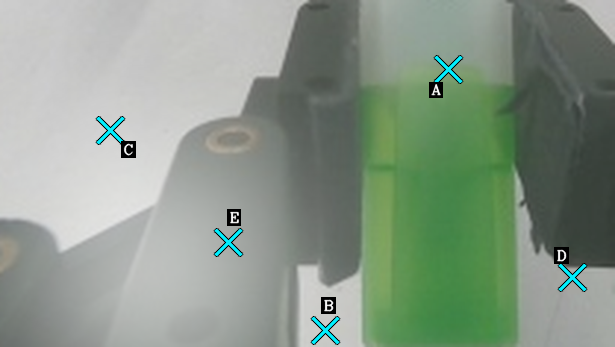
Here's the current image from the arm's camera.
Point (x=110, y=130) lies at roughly 18.5 centimeters from the camera.
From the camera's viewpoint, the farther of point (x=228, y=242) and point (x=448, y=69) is point (x=448, y=69).
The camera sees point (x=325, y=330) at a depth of 16.1 centimeters.
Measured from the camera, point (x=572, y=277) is 15.7 centimeters away.
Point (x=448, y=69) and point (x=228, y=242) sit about 4.1 centimeters from each other.
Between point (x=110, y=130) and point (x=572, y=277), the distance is 13.0 centimeters.
